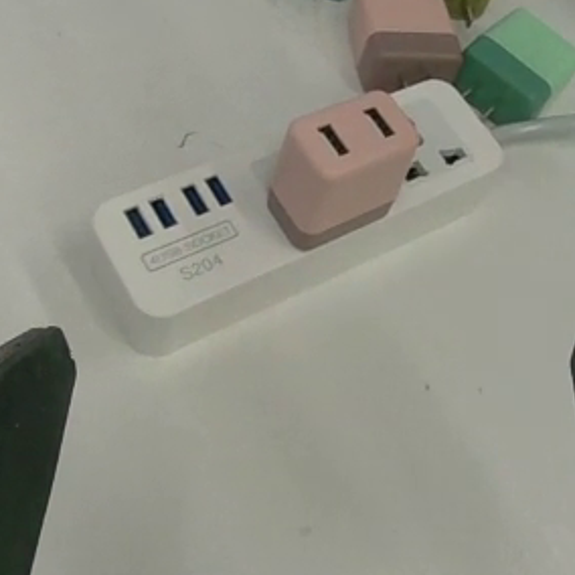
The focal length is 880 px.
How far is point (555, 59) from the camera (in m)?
0.389
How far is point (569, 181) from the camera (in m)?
0.388
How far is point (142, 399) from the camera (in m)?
0.297
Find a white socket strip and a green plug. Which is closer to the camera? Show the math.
White socket strip: pixel (203, 264), depth ~ 29.4 cm
Green plug: pixel (519, 59), depth ~ 38.2 cm
Comparison: 29.4 < 38.2
Closer to the camera: white socket strip
